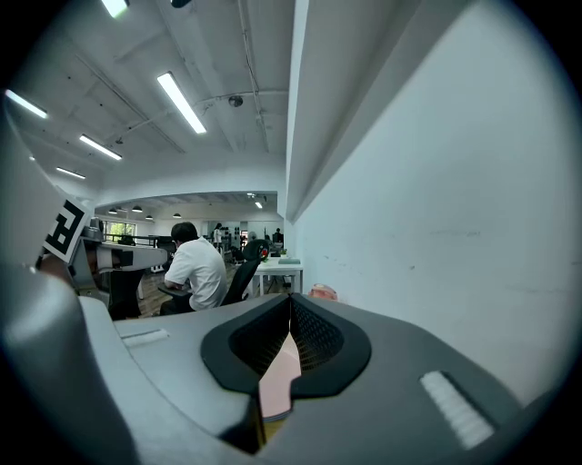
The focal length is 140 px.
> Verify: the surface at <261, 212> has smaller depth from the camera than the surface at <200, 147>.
No.
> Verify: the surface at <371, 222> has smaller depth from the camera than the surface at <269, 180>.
Yes.
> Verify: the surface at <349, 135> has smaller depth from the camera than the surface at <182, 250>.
Yes.
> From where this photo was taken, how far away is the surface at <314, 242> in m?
About 0.902 meters from the camera.
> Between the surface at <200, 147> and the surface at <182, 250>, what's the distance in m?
Somewhere around 3.571 meters.
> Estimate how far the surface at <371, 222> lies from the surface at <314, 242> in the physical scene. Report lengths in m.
My estimate is 0.626 meters.
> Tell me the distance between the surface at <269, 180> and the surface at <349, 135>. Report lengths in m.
Looks like 2.911 meters.
